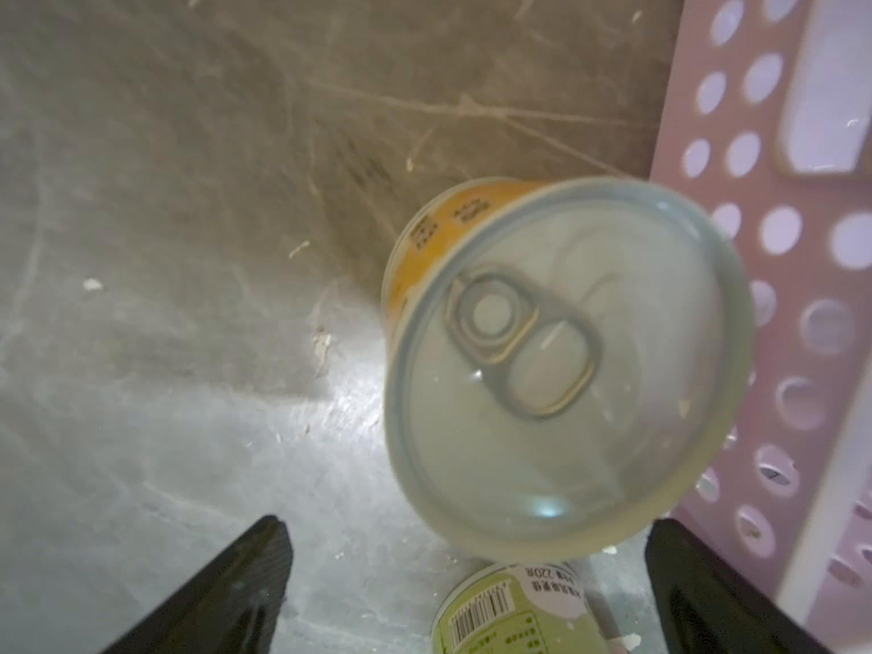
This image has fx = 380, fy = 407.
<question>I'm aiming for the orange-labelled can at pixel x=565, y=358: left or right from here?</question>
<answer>Easy: right.</answer>
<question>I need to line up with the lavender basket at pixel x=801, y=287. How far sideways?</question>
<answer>Roughly 2.4 inches right for the lavender basket at pixel x=801, y=287.</answer>
